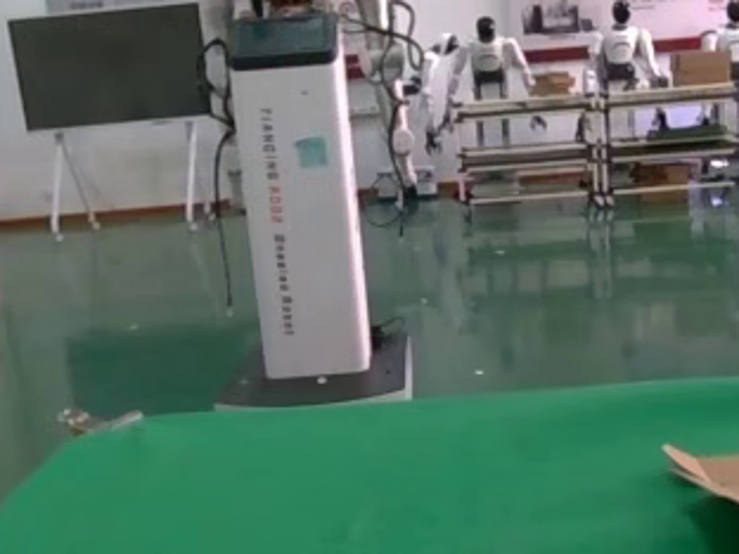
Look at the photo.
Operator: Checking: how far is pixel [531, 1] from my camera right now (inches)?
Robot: 265.6 in
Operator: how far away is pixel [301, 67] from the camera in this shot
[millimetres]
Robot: 2734 mm
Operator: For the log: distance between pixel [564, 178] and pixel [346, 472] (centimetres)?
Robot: 561.5 cm
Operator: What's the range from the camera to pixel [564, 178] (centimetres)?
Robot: 616.2 cm
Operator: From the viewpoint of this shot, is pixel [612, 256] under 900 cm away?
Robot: yes
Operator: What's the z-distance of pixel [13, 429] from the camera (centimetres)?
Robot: 339.6 cm
